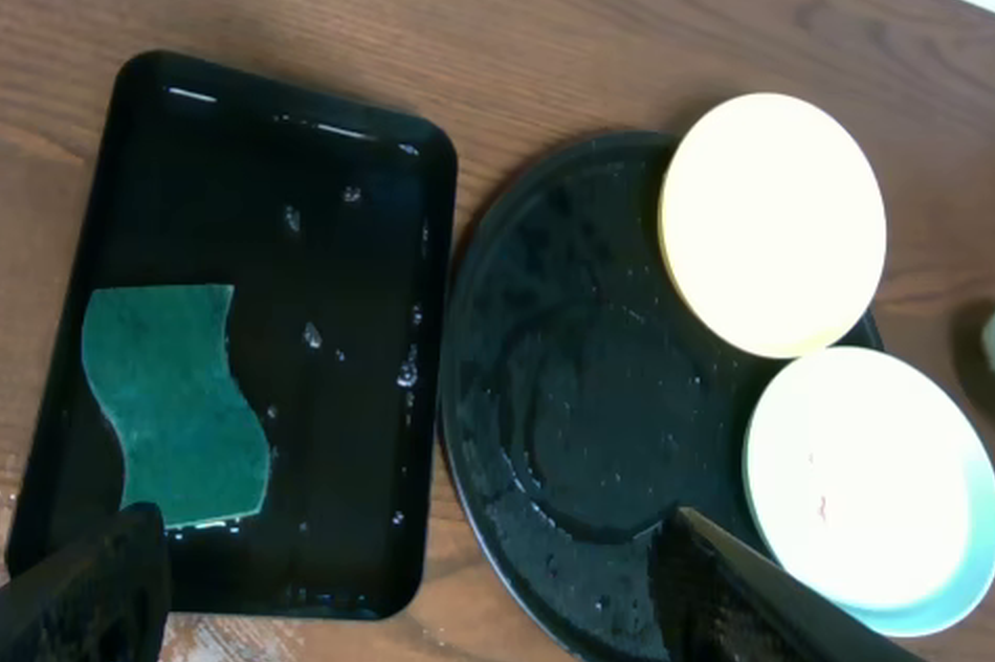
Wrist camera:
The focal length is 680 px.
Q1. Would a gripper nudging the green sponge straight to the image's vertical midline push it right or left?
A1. Right

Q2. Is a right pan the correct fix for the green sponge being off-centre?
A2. No

